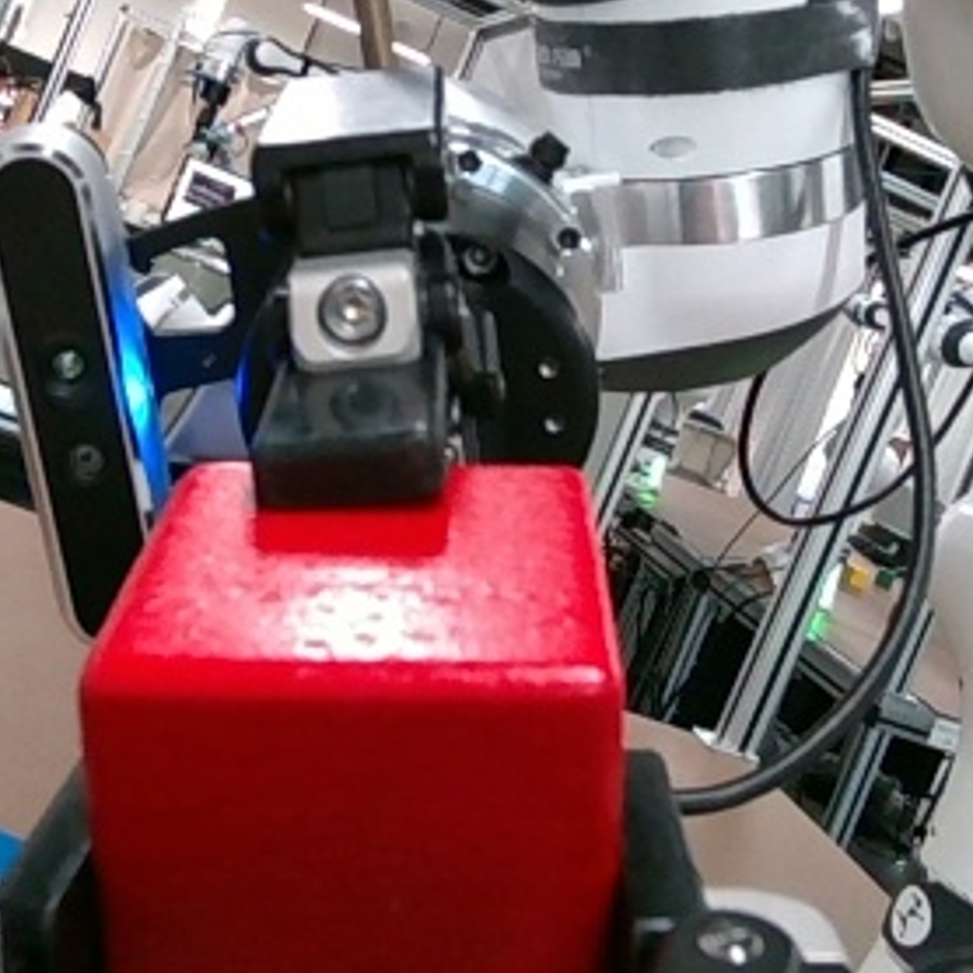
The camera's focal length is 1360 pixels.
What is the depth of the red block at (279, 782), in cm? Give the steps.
Real span ~ 4.9 cm
Edge pixels: (89, 782), (621, 782)
Span in the image = 621 - 89 = 532 px
Depth = focal length * real span / span in the image = 1360 * 4.9 / 532 = 12.5 cm
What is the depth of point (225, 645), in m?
0.13
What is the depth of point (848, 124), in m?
0.40
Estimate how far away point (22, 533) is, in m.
1.29
